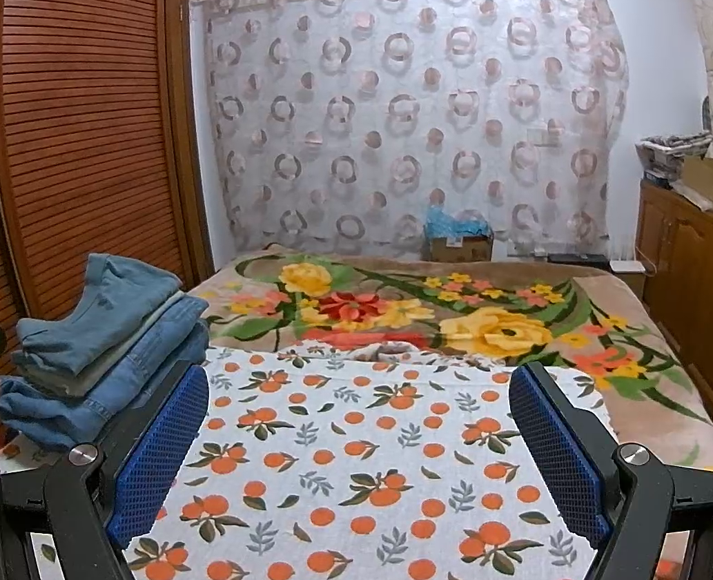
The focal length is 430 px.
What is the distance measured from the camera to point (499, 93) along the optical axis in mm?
1895

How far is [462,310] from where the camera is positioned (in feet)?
4.269

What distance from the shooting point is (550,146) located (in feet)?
6.297

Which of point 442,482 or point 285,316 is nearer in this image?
point 442,482

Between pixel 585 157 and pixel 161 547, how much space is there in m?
2.222

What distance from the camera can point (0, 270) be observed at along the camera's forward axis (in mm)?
726

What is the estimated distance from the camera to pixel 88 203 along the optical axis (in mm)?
1029

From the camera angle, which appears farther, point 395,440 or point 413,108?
point 413,108

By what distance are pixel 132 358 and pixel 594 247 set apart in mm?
2186

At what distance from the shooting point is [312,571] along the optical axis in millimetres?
294

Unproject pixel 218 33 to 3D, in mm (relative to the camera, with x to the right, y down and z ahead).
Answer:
(-802, -1452, 2100)

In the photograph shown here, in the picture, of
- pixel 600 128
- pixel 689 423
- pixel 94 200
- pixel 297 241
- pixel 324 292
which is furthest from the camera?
pixel 297 241

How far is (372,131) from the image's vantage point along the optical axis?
7.004 ft

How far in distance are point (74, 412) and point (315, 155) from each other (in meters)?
2.078

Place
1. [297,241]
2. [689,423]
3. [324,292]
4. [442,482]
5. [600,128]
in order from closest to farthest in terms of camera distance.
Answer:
[442,482]
[689,423]
[324,292]
[600,128]
[297,241]

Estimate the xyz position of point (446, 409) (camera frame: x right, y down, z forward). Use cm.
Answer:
(9.9, 13.5, 47.0)

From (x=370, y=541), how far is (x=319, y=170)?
215.7cm

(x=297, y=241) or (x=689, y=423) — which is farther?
(x=297, y=241)

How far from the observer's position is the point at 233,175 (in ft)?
8.019

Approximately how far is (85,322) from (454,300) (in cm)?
110.6

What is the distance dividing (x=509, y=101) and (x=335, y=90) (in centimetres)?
89.6

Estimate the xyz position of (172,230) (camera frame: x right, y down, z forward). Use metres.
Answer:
(-0.645, -0.199, 1.421)

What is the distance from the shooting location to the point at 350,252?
7.890 ft
